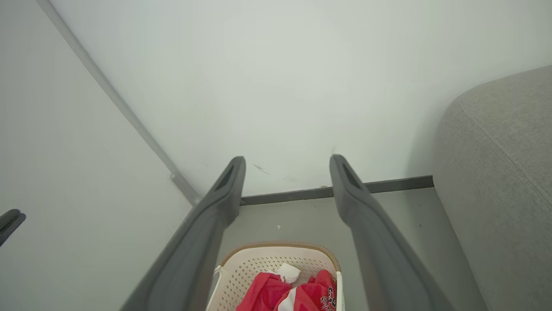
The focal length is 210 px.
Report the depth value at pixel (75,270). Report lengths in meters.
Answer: 0.527
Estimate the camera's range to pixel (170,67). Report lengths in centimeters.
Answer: 60.0
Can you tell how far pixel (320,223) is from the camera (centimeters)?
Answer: 70.3
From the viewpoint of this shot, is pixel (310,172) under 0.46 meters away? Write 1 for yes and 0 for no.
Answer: 0
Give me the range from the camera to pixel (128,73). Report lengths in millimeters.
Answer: 647
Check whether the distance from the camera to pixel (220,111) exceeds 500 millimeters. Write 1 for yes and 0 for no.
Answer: 1
